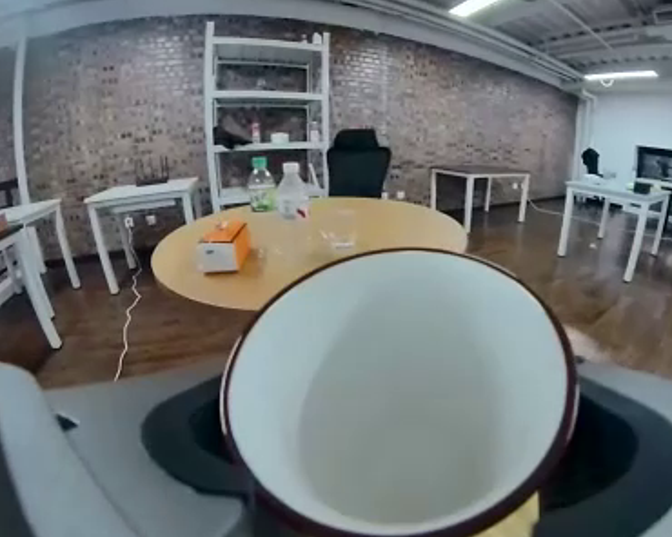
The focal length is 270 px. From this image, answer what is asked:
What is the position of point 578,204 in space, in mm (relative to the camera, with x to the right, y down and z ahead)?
(4684, -1104, 3901)

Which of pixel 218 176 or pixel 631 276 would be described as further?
pixel 218 176

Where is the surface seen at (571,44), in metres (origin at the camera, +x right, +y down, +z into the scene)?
(3.368, -3.278, 2.203)

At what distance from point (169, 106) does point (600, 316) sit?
3.961 m

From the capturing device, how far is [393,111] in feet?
9.378

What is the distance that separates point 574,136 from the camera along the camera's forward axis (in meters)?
3.901

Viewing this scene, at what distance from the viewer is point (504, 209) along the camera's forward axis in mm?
3745

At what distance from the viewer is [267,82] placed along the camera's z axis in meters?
2.419

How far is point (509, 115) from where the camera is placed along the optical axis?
10.797 ft

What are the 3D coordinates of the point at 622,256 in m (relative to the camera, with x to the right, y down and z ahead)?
(2.877, 0.022, 1.865)

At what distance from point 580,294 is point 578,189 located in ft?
3.338

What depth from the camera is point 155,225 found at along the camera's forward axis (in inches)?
105.74

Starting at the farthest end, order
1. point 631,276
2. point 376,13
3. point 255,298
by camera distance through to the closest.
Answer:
point 376,13, point 631,276, point 255,298

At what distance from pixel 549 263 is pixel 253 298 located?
253.3 centimetres

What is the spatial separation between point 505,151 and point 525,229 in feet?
5.291

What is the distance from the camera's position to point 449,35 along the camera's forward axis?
2.518 metres

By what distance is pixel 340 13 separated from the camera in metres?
2.208

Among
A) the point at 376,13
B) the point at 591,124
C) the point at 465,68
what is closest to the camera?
the point at 376,13

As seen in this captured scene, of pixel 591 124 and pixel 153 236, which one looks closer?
pixel 153 236

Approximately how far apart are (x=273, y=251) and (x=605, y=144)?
6.159 meters

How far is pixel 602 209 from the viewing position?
11.395 ft

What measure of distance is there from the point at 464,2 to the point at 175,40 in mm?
2764

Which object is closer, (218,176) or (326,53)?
(326,53)
